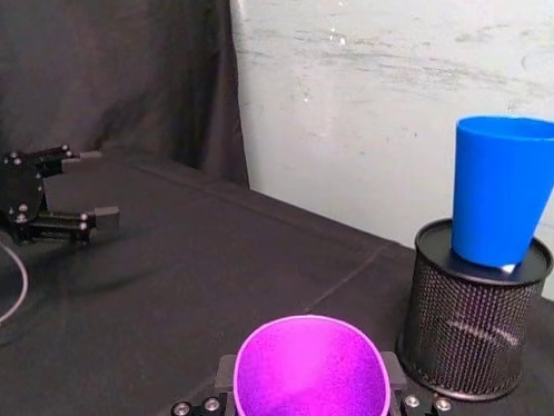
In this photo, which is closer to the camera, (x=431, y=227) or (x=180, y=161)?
(x=431, y=227)

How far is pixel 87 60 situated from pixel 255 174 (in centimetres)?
44.6

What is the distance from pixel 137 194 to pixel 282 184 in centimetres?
43.7

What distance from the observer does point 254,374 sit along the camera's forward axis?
0.159 meters

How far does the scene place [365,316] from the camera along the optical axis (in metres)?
0.375

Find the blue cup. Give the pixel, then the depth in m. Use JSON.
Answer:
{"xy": [506, 190], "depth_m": 0.243}

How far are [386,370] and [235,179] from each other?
854 millimetres

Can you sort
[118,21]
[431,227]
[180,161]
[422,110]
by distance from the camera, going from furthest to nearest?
[180,161]
[118,21]
[422,110]
[431,227]

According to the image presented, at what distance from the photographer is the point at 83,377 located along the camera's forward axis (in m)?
0.313

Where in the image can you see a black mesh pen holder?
[467,315]

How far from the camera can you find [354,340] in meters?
0.157

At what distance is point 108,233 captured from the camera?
0.524 metres

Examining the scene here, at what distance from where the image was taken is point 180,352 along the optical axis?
13.28 inches

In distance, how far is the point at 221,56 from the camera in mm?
935

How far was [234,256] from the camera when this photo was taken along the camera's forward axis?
471mm

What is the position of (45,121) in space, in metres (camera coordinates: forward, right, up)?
(0.770, -0.407, 0.151)

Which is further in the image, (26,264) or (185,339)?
(26,264)

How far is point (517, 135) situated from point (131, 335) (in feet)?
1.054

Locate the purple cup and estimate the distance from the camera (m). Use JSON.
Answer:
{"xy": [308, 397], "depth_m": 0.169}

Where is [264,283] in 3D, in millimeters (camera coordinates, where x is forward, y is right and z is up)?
(425, -12, -73)
